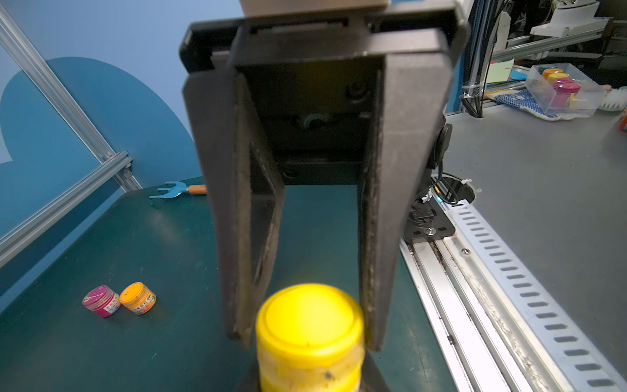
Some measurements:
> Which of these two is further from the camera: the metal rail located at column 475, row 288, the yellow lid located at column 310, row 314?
The metal rail.
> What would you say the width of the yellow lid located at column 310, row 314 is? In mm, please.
33 mm.
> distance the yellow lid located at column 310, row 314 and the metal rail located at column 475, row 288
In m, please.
0.282 m.
